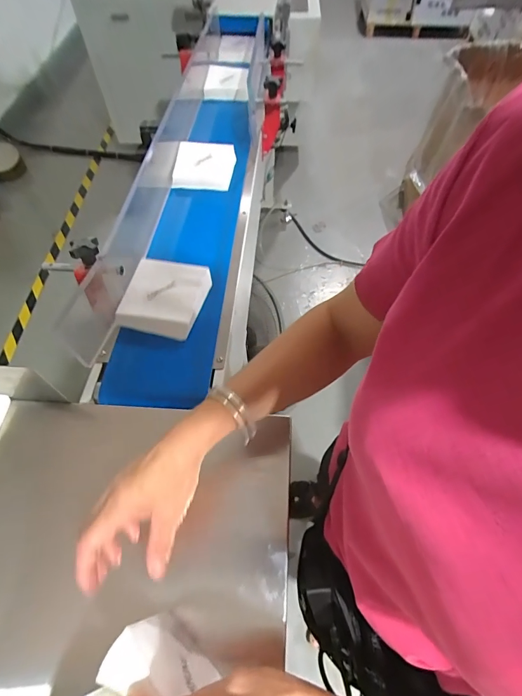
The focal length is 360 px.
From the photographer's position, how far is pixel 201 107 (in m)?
0.950

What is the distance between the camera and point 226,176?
83.7cm

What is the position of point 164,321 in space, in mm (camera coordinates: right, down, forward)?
(-146, -41, 551)

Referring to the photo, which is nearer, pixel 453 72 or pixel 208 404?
pixel 208 404

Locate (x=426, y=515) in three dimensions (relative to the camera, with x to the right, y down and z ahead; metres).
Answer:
(0.091, 0.092, 0.200)

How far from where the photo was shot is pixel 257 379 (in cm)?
36.9

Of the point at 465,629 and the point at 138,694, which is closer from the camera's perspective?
the point at 465,629

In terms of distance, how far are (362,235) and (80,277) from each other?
1.806 meters

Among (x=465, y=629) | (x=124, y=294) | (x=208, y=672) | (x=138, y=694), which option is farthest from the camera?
(x=124, y=294)

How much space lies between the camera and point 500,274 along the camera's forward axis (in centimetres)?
18.0

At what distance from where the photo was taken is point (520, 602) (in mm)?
165

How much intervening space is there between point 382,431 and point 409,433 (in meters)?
0.018

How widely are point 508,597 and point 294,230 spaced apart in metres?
1.932

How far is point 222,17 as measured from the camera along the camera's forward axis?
106.1 cm

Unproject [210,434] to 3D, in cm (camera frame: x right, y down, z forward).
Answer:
(-4.8, 8.2, 34.9)

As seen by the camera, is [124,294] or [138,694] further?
[124,294]

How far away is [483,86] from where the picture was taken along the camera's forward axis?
1662mm

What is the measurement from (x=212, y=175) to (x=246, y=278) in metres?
0.240

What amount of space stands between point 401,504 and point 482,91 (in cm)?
214.7

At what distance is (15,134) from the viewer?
80.13 inches

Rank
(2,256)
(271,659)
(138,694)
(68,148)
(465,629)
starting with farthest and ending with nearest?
(68,148), (2,256), (271,659), (138,694), (465,629)

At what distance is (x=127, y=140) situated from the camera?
214.3 cm

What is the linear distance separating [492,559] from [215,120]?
1067mm
